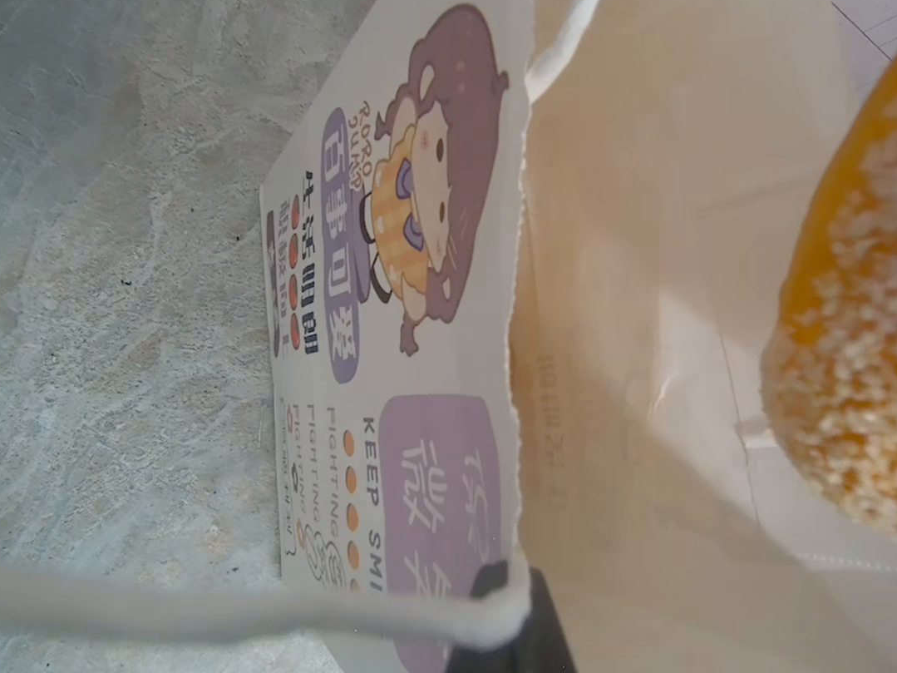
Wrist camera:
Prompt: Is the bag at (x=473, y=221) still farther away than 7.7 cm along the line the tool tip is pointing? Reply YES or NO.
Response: NO.

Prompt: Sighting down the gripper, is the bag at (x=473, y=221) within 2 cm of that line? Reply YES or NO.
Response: NO.

